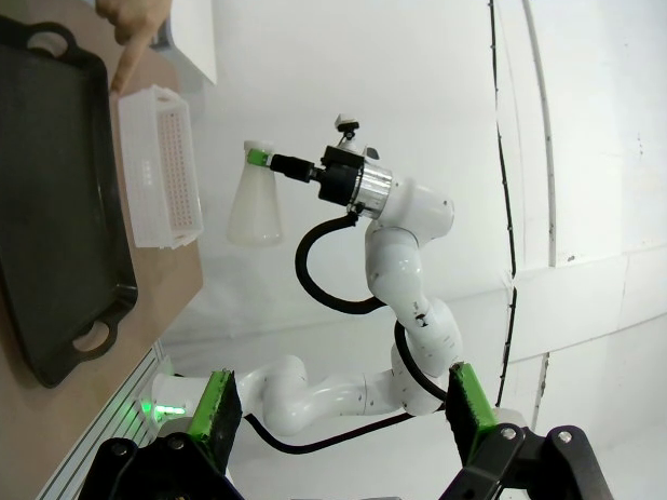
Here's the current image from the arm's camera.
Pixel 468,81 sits 4 feet from the camera.
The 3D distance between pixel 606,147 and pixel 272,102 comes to 5 feet.
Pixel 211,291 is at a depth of 5 feet.
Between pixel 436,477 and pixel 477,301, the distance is 3 feet.
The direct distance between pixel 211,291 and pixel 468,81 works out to 4 feet.
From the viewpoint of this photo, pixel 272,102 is 4 feet away.
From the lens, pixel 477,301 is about 5 feet away.
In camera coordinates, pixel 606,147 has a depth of 5 feet.
